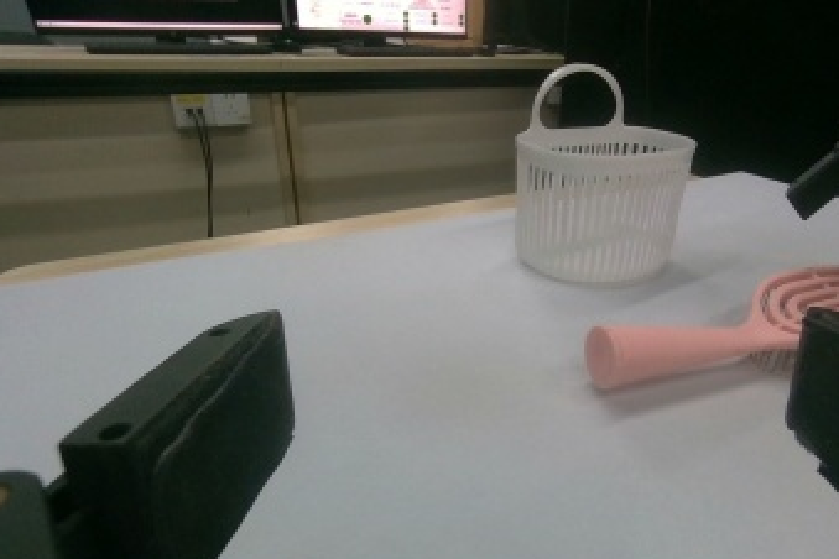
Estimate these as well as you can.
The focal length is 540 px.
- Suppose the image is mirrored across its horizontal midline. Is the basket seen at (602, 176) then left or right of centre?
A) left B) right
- B)
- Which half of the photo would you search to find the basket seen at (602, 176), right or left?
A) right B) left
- A)
